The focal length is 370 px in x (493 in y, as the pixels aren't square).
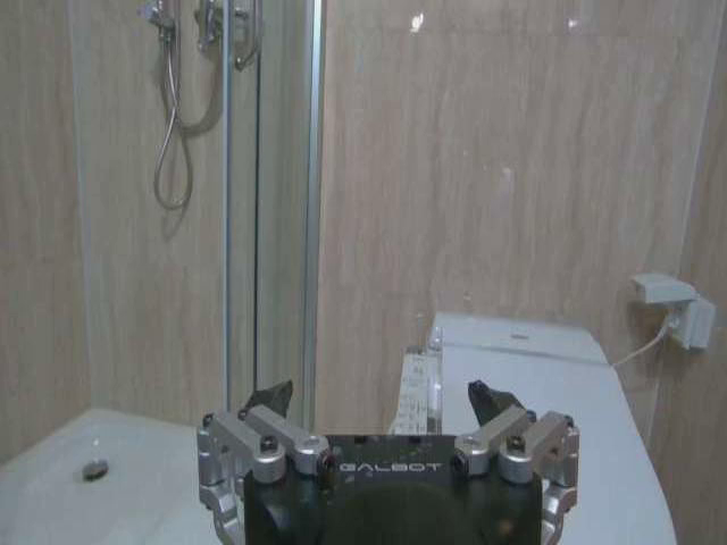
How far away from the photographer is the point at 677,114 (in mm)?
956

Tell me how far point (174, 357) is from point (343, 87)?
0.90 metres

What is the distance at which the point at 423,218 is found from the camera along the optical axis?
1.10 meters

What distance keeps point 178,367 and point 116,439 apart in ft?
0.91

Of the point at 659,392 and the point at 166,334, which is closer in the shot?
the point at 659,392

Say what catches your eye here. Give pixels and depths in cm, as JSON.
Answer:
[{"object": "lid", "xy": [619, 454], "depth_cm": 65.6}]

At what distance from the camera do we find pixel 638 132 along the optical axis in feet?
3.21

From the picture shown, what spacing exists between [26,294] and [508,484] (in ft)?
4.92

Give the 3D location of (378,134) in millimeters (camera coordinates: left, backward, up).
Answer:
(-48, -1105, 326)

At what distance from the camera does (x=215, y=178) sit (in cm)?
117.2

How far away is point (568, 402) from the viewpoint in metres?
0.72

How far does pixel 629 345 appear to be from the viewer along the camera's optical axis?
1019 millimetres

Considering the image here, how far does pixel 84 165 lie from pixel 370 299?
1.05 m

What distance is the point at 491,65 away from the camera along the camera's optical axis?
103.4 centimetres

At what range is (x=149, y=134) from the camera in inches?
47.72

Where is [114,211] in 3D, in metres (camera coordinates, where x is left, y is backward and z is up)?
(0.858, -1.265, 0.173)

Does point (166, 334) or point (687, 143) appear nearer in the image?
point (687, 143)

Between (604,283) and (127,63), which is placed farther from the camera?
(127,63)
